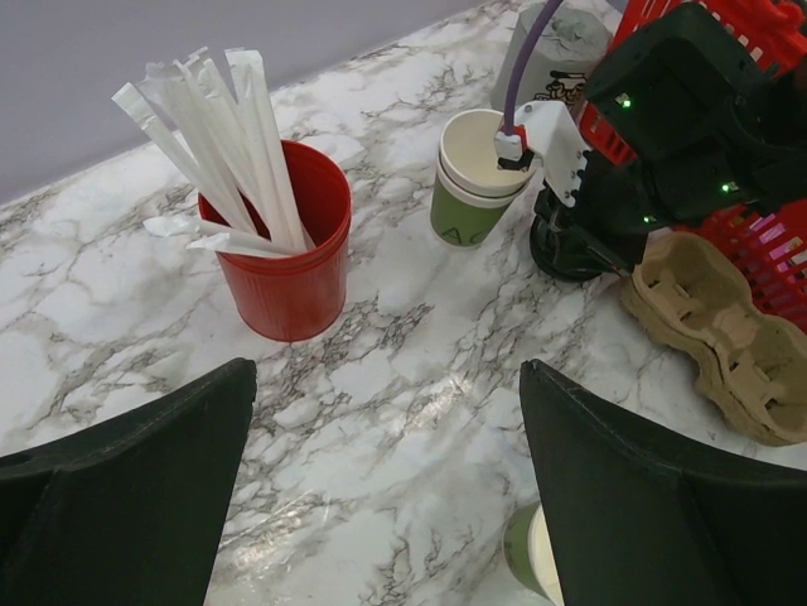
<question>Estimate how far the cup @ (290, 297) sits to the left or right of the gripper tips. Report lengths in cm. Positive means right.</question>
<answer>-8.3</answer>
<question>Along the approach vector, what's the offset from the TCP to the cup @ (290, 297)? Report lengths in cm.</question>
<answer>17.0</answer>
